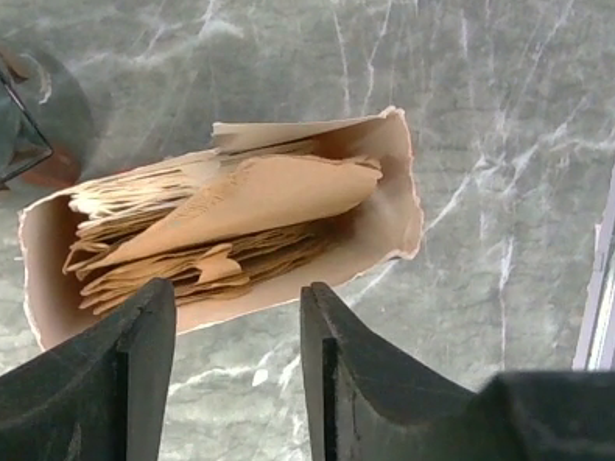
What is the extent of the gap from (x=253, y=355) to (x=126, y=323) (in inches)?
9.72

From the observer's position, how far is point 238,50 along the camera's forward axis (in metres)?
0.328

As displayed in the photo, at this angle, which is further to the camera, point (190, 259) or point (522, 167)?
point (522, 167)

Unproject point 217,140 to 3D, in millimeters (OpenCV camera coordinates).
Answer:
(-32, -32, 215)

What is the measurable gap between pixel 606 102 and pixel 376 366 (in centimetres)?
34.8

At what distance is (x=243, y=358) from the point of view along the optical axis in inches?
13.74

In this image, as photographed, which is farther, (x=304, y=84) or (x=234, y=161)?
(x=304, y=84)

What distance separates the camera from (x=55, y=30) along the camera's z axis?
30.7 centimetres

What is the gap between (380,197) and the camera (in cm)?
23.4

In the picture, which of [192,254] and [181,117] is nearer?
[192,254]

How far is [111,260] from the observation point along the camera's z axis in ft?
0.702

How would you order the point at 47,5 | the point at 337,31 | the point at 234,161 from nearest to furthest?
the point at 234,161, the point at 47,5, the point at 337,31

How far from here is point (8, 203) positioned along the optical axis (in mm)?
312

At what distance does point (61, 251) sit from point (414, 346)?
0.744ft

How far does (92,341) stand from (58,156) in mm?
217

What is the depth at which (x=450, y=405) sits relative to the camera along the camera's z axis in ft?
0.243

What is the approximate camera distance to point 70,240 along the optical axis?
215 mm

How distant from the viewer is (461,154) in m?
0.363

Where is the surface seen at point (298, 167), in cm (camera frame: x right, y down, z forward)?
(-0.3, -2.1, 20.5)

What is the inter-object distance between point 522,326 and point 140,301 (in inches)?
12.23

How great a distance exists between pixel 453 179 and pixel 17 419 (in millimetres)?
326

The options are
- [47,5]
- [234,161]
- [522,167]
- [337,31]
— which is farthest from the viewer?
[522,167]

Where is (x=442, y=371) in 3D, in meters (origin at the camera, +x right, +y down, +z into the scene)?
(0.081, 0.085, 0.377)
